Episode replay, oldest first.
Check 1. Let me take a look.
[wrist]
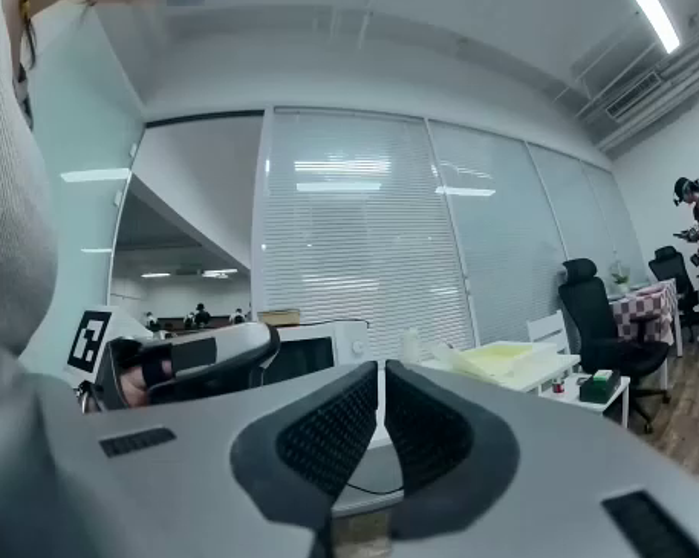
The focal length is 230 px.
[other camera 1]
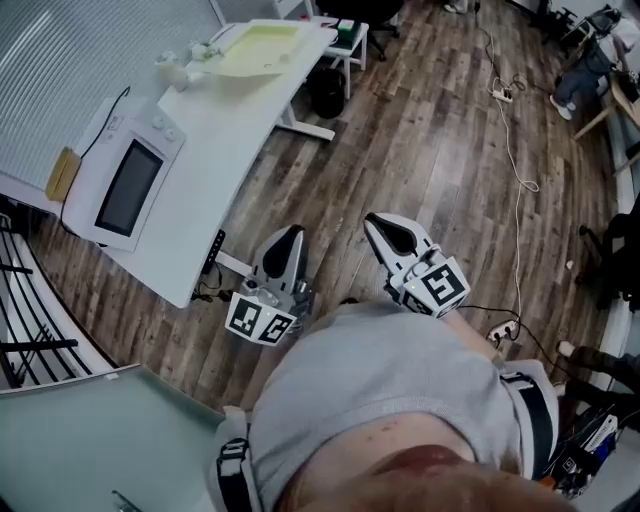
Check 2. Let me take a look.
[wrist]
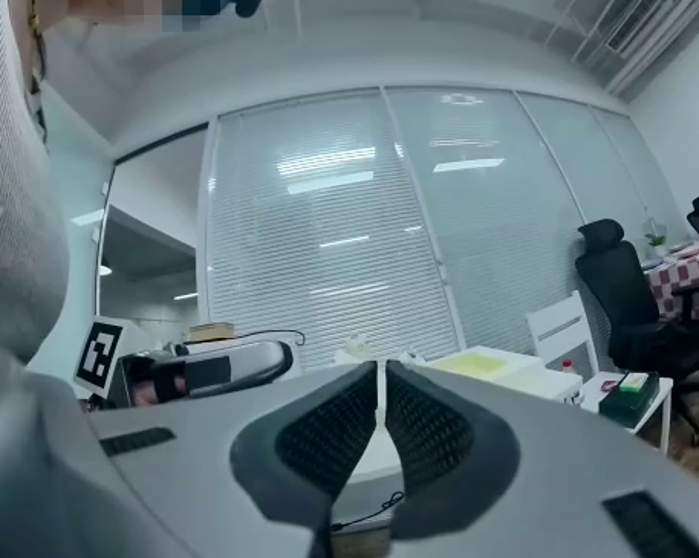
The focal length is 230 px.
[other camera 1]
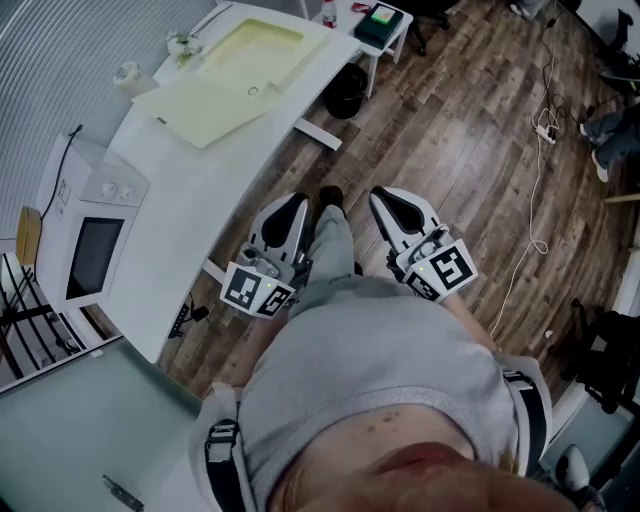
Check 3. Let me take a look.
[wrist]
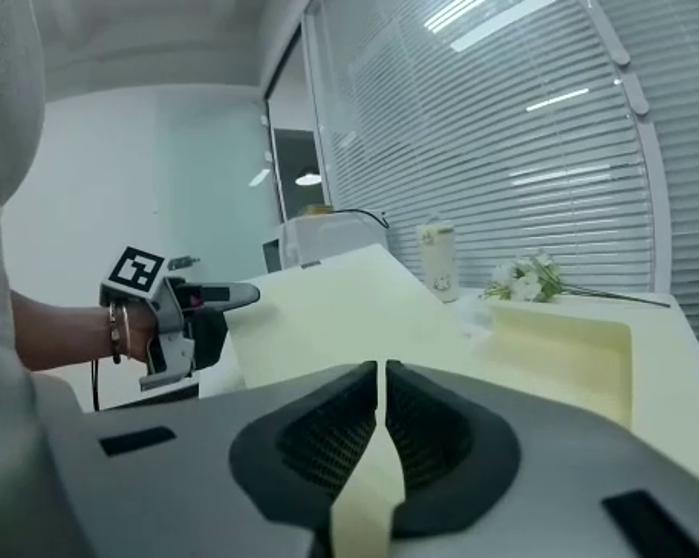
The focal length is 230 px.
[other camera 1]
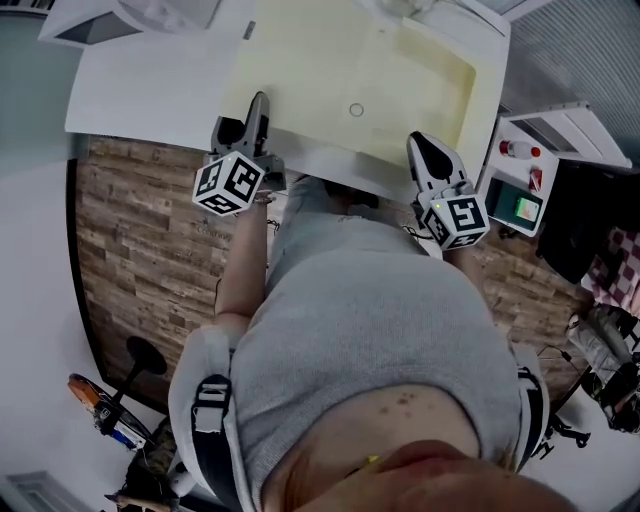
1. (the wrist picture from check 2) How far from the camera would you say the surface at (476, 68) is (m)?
1.16 m.
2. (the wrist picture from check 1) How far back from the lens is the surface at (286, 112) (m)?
1.24 m.
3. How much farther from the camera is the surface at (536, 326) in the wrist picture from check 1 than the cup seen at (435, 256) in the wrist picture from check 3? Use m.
0.58 m.
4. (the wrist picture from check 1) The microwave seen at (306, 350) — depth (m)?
0.72 m.
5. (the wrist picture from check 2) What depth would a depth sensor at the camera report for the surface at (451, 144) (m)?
1.09 m.
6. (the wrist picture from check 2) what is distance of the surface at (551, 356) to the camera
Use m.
0.74 m.
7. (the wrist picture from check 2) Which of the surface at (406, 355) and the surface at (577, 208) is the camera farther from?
The surface at (577, 208).
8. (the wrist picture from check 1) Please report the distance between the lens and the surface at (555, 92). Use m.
1.61 m.
